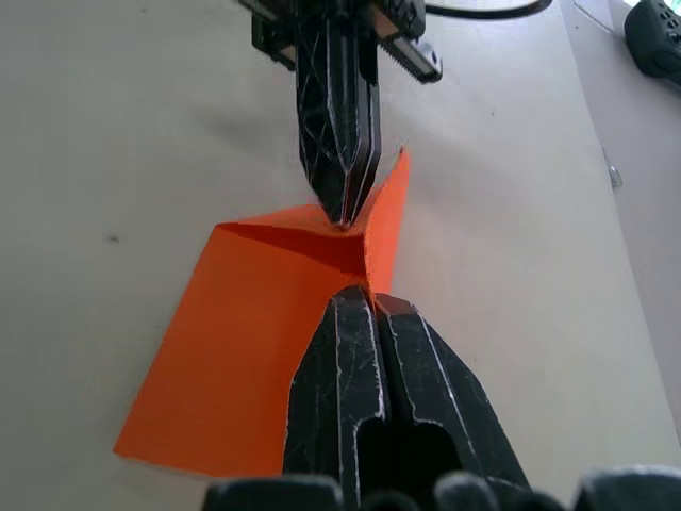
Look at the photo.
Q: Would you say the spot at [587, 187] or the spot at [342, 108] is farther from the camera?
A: Farther: the spot at [587, 187]
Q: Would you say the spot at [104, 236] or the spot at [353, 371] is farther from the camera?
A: Farther: the spot at [104, 236]
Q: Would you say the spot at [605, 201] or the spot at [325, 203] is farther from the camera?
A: Farther: the spot at [605, 201]
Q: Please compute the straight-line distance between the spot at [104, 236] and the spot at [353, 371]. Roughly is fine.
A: About 12 cm apart.
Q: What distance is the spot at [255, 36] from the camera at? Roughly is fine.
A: Somewhere near 16 cm.
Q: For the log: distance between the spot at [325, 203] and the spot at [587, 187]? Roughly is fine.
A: Looks like 26 cm.
